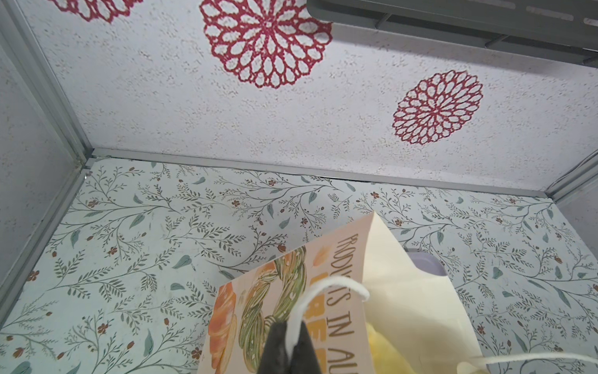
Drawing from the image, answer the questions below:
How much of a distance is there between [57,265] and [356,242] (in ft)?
1.57

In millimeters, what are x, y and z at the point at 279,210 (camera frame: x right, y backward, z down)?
(-42, -538, 45)

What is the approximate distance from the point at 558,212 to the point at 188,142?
0.92 meters

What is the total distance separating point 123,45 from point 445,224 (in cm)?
70.5

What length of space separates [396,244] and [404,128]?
0.43 metres

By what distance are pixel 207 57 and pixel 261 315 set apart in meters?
0.40

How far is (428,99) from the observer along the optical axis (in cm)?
53.8

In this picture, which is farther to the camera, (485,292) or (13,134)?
(485,292)

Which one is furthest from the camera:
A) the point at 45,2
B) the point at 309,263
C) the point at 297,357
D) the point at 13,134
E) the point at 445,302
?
the point at 13,134

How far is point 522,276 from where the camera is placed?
55.5 centimetres

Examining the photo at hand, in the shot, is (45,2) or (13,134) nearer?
(45,2)

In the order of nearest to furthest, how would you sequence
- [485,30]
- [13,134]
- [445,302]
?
[445,302], [485,30], [13,134]

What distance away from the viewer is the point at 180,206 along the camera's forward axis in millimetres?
501

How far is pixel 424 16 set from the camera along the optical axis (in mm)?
315

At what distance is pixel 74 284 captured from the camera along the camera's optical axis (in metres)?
0.39

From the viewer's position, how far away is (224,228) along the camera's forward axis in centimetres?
49.1

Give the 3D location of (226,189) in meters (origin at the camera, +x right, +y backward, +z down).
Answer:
(-0.154, -0.543, 0.006)

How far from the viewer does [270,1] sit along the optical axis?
1.284 feet

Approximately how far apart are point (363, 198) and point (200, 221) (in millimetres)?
349

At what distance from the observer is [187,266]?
437 millimetres

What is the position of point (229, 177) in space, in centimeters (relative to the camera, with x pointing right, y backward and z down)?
(-15.3, -56.4, -2.0)

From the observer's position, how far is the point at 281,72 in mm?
473

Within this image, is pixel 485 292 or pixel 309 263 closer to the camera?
pixel 309 263
